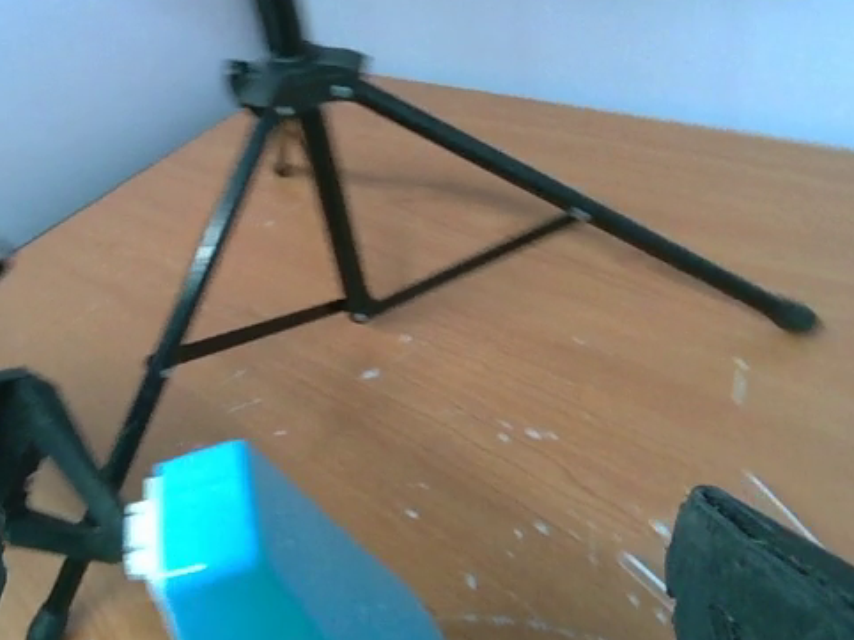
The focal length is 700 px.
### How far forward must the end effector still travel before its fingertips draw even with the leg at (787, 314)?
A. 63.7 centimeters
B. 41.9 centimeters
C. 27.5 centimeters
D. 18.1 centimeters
C. 27.5 centimeters

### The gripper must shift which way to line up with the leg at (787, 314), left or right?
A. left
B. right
B. right

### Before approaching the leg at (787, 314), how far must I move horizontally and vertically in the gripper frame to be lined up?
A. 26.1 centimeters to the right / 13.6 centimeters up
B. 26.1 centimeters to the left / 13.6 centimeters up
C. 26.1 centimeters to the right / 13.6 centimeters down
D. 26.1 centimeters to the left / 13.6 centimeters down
C. 26.1 centimeters to the right / 13.6 centimeters down

